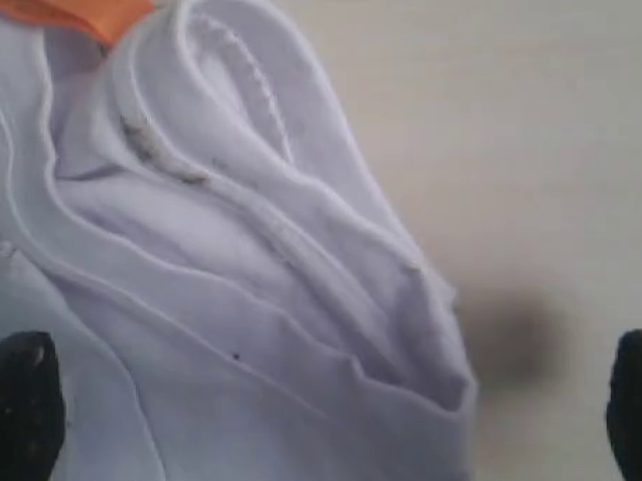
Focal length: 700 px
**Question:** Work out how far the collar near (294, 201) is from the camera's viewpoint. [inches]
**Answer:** 5.1 inches or so.

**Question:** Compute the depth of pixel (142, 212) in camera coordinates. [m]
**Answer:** 0.153 metres.

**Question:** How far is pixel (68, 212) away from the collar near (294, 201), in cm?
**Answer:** Around 5.2 centimetres.

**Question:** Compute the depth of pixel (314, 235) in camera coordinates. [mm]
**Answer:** Approximately 136 millimetres.

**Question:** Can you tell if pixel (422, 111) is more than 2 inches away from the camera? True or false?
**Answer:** true

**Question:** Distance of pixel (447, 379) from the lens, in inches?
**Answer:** It's about 5.2 inches away.

